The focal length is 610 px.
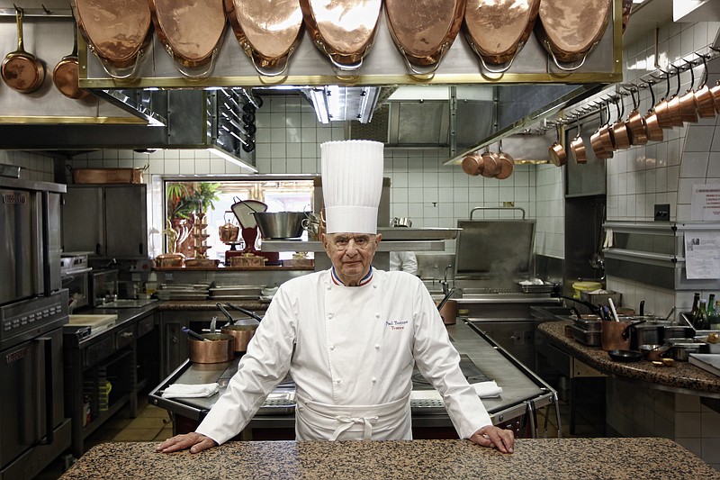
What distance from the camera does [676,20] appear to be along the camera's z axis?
2674 mm

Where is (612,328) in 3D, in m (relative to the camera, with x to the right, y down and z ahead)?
(1.54, 0.54, 3.69)

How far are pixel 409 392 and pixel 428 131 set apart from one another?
15.5ft

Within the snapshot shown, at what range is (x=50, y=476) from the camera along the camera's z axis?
4.18m

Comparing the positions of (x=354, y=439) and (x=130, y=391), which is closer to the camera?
(x=354, y=439)

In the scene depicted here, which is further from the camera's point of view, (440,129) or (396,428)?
(440,129)

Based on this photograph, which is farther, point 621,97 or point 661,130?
point 621,97

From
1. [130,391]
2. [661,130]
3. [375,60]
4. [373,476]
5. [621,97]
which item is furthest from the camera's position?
[130,391]

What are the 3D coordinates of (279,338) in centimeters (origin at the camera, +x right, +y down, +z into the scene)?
(-30, 36, 222)

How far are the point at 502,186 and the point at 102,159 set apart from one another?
4.55 metres

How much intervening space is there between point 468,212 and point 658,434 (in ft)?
11.4

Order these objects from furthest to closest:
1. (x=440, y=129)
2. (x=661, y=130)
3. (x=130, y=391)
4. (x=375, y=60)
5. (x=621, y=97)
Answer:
(x=440, y=129) → (x=130, y=391) → (x=621, y=97) → (x=661, y=130) → (x=375, y=60)

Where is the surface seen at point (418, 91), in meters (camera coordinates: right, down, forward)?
(0.63, -1.57, 6.42)

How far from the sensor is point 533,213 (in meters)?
7.08

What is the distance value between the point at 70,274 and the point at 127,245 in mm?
1087

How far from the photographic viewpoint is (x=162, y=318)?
20.1 ft

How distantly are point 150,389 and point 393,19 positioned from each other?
17.2ft

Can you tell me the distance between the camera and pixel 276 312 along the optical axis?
89.4 inches

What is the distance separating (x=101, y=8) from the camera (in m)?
2.04

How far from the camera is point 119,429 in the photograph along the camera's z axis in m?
5.14

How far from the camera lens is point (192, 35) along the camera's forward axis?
2.02 meters

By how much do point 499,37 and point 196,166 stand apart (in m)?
5.34

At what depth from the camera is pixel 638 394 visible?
4324 mm
